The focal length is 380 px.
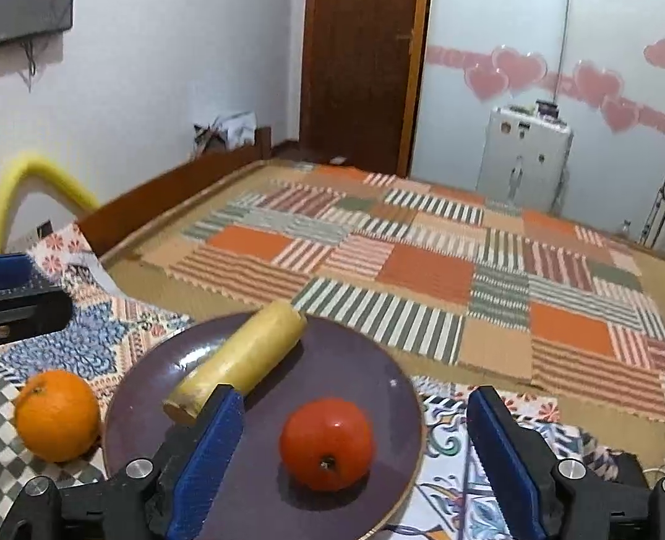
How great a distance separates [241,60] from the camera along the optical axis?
1.994 meters

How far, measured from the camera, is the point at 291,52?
2473 millimetres

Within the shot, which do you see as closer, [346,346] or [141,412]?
[141,412]

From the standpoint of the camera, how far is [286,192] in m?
1.093

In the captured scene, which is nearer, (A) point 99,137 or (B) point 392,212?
(B) point 392,212

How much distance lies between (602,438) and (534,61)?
1.778 meters

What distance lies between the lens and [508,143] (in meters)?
1.439

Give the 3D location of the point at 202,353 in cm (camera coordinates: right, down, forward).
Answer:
(-9.4, 5.9, 26.0)

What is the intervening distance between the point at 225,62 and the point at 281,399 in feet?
6.986

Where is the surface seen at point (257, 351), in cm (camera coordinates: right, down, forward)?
(-4.7, 5.0, 23.0)

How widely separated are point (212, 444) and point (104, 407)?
203 millimetres

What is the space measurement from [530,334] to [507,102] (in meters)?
1.519

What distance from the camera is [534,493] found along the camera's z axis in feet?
0.201

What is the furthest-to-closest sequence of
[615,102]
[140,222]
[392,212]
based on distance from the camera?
1. [615,102]
2. [392,212]
3. [140,222]

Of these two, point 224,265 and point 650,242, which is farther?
point 650,242

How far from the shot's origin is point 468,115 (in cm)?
176.6

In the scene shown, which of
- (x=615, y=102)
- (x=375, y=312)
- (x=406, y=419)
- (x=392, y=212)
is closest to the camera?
(x=406, y=419)

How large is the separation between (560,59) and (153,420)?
206.0cm

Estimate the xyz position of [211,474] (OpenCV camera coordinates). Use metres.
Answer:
(-0.029, 0.048, 0.078)

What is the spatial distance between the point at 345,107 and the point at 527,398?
2472 mm

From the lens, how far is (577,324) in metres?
0.622

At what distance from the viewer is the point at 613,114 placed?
1411mm

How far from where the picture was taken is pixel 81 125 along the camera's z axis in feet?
3.753
